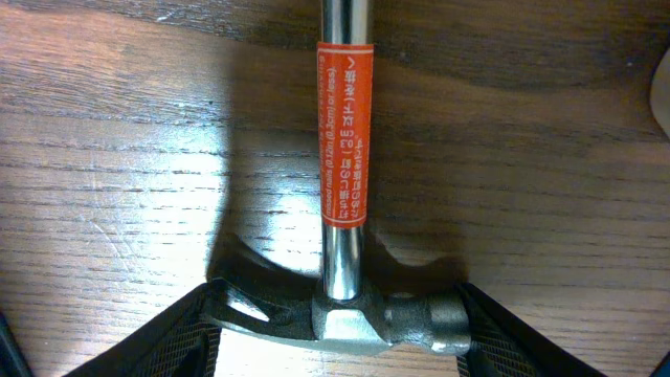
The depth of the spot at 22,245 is 9 centimetres.
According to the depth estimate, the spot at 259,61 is 7 centimetres from the camera.
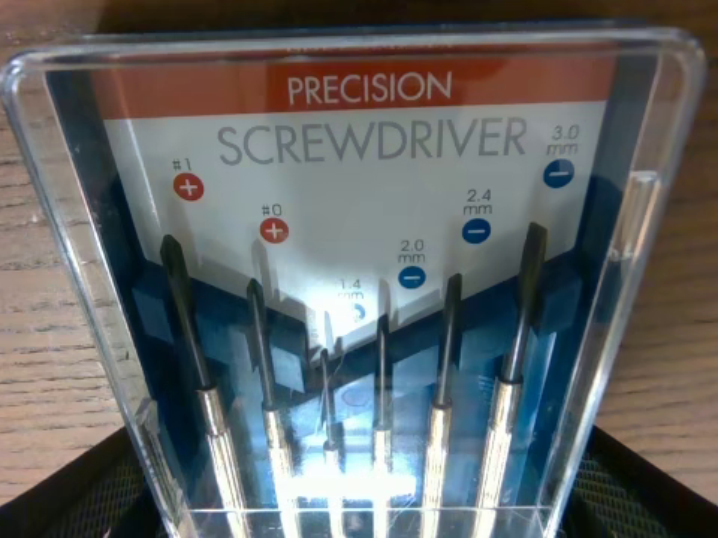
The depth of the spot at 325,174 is 7 centimetres.
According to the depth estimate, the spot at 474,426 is 9 centimetres from the camera.
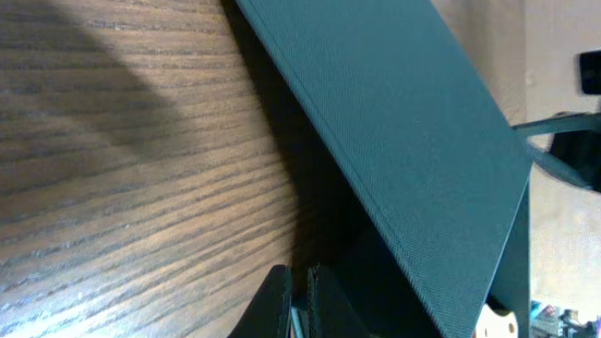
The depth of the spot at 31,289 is 10 centimetres.
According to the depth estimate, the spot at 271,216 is 17 centimetres from the camera.
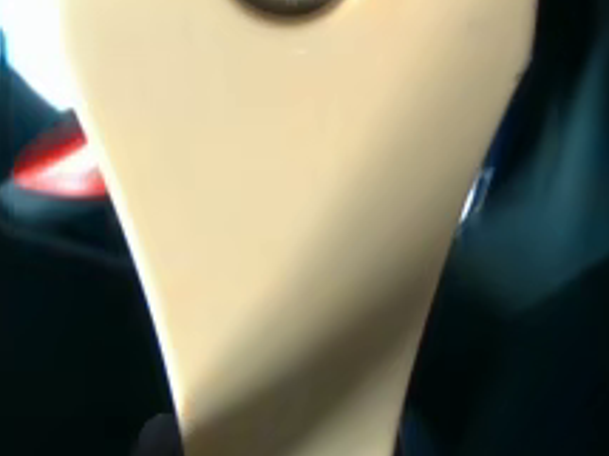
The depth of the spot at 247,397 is 7 centimetres.
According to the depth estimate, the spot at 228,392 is 7 centimetres from the camera.
